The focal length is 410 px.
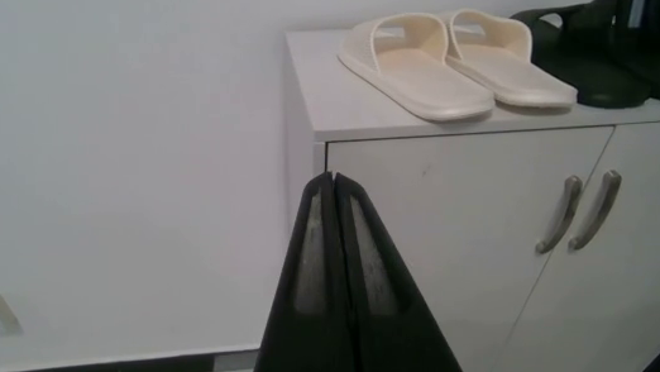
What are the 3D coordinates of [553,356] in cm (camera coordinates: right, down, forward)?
(26.5, 20.3, 49.9)

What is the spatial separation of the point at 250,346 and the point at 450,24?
2.069ft

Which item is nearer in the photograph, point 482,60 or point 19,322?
point 482,60

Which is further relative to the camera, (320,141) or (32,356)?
(32,356)

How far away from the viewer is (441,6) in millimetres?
485

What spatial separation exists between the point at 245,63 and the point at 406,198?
0.266 metres

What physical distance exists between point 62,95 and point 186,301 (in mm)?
362

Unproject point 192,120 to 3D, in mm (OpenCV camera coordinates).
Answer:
(-166, -79, 491)

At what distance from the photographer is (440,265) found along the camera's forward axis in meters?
0.361

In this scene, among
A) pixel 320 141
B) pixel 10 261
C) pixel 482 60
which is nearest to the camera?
pixel 320 141

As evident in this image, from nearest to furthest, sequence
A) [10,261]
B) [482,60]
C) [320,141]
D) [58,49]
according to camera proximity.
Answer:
[320,141] → [482,60] → [58,49] → [10,261]

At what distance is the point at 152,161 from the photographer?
0.508 m

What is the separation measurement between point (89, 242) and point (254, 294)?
0.263 meters

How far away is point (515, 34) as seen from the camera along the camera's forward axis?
1.177 ft

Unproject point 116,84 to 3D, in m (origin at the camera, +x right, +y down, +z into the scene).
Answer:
(-0.239, -0.115, 0.450)

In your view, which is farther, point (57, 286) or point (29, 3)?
point (57, 286)

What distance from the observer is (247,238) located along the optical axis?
59.9cm

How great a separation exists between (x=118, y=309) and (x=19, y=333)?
0.170 metres

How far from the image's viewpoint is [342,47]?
0.378 meters

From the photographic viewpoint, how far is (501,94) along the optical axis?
0.298 metres

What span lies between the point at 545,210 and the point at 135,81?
1.414ft

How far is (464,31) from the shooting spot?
1.179 feet

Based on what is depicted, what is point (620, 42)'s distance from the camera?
1.176 ft
